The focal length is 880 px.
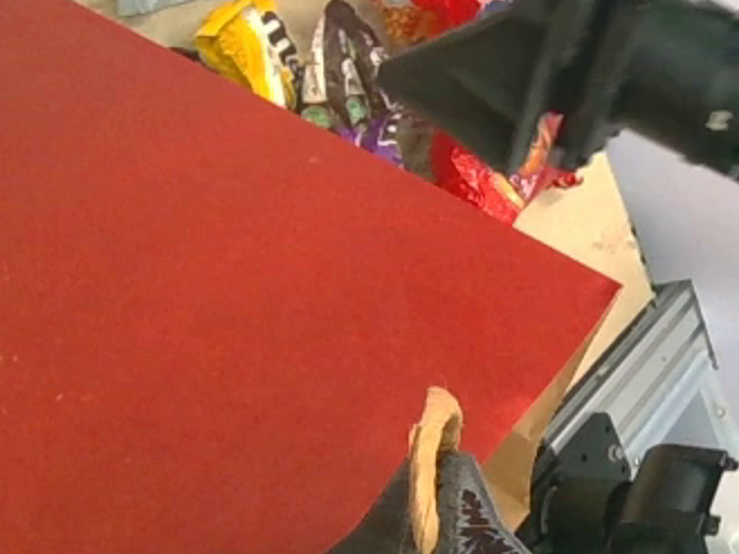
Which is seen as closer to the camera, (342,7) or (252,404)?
(252,404)

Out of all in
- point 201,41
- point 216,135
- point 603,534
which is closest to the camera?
point 216,135

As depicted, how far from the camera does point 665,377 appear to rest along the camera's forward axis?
2.546 feet

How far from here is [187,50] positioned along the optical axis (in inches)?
18.54

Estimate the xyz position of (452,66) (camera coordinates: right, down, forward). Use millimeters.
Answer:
(34, -85, 356)

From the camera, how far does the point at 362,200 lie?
267 mm

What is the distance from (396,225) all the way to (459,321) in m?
0.04

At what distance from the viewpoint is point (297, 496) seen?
0.18m

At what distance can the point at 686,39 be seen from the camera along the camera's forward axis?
1.025 feet

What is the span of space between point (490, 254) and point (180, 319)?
0.291ft

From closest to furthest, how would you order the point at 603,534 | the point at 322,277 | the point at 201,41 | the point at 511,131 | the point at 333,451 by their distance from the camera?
the point at 333,451 < the point at 322,277 < the point at 511,131 < the point at 201,41 < the point at 603,534

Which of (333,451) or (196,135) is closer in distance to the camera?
(333,451)

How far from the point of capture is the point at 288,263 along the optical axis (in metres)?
0.24

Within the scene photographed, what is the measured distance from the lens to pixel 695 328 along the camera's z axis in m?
0.82

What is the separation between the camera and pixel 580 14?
306 millimetres

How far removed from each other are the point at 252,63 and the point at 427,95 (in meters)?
0.12

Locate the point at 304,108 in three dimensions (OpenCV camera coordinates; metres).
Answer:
(-0.034, -0.091, 0.489)

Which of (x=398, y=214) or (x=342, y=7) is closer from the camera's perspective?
(x=398, y=214)

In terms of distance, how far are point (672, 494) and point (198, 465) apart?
43.1 cm

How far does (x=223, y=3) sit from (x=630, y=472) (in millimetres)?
474

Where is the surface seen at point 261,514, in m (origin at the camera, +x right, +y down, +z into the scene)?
(-0.022, 0.049, 0.180)

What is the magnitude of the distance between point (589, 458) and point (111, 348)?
539 mm

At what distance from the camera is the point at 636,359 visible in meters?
0.75
